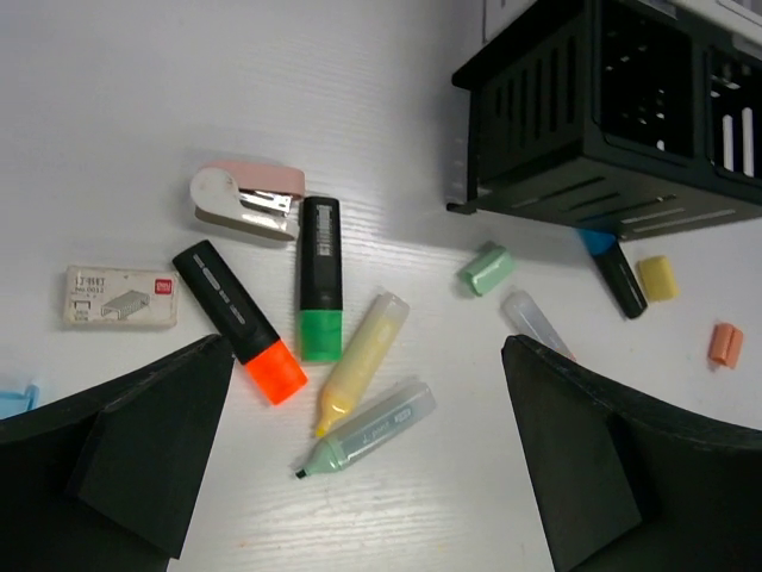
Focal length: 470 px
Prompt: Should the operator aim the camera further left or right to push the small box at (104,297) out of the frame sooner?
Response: Right.

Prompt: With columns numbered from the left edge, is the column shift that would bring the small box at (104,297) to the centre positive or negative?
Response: Positive.

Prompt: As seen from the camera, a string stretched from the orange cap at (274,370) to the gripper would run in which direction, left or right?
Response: Right.

